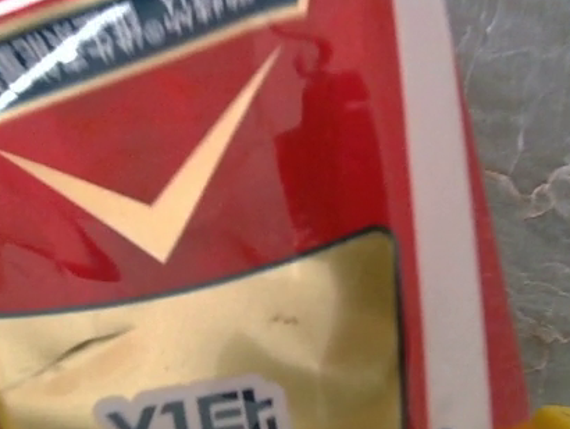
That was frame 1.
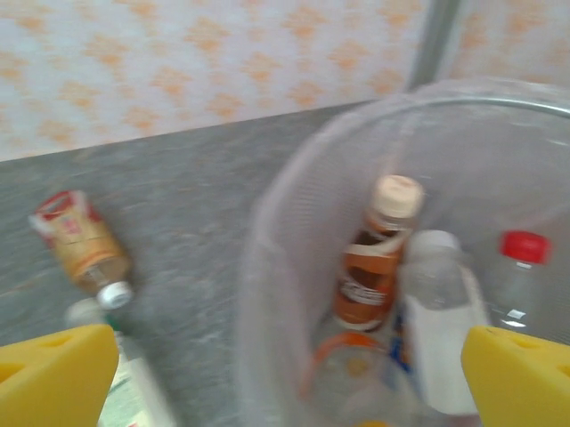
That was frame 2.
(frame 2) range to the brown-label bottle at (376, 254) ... 11in
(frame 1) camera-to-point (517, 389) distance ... 4in
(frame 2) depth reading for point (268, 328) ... 6in
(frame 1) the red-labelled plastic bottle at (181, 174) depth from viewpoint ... 2in
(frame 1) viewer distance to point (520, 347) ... 4in
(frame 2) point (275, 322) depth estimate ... 6in
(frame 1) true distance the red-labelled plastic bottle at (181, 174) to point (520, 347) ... 3in
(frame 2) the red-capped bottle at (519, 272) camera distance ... 11in
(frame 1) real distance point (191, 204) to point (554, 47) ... 3in
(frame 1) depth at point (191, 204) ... 2in
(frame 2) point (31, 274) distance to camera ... 19in
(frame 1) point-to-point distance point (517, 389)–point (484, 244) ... 1in
